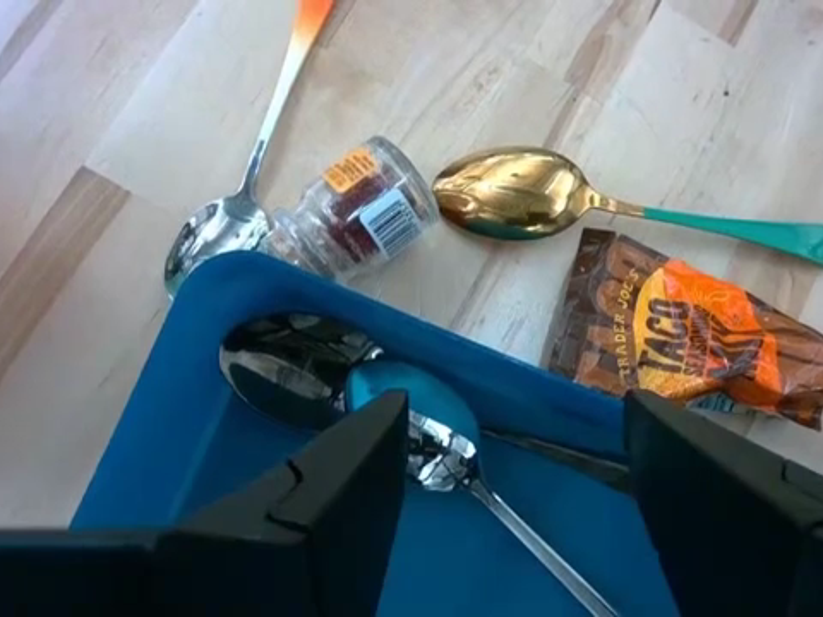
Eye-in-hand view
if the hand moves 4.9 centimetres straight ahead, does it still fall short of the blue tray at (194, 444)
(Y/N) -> Y
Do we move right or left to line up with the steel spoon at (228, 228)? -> left
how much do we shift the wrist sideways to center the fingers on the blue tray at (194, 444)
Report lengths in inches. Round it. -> left by 5
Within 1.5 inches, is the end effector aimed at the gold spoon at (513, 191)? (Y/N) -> Y
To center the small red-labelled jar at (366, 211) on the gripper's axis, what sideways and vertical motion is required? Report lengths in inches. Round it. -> left by 2 / up by 1
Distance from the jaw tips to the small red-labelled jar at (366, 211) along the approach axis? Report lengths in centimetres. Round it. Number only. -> 10
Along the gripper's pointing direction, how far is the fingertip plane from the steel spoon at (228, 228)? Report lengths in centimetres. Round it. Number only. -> 11
